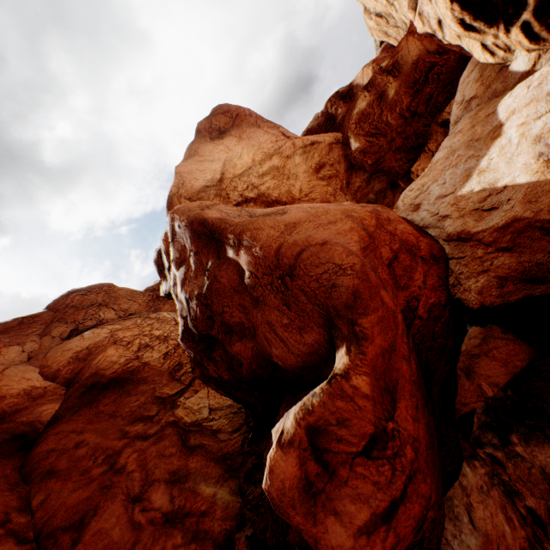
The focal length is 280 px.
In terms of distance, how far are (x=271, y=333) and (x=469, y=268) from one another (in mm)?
7884

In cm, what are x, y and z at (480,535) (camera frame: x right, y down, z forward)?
(617, 782, 825)

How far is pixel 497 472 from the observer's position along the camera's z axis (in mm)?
9578

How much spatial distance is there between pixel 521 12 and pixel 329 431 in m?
12.7

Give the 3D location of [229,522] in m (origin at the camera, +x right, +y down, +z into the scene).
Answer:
(-1.75, 9.43, 10.49)

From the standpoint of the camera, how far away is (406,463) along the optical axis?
555 cm

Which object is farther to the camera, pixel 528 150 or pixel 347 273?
pixel 528 150

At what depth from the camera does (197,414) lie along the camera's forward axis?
44.9 ft

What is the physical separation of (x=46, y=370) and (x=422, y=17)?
2348cm

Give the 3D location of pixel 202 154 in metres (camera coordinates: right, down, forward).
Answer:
(-6.03, -10.03, 22.84)

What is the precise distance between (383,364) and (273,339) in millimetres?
2608

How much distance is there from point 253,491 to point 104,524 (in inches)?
206

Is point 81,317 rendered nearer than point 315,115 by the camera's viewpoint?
Yes

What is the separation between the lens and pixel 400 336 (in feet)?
22.8

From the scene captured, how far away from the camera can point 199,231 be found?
27.3ft

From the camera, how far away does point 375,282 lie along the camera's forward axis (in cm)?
589

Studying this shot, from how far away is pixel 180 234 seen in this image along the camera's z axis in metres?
9.08

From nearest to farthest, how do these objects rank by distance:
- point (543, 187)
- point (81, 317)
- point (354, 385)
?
point (354, 385), point (543, 187), point (81, 317)

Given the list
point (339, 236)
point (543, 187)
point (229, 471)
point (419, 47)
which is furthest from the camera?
point (419, 47)

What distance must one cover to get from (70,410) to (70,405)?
0.25 meters

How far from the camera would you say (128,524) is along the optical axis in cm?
964

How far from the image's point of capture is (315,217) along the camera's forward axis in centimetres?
730

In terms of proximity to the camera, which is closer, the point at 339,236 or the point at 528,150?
the point at 339,236
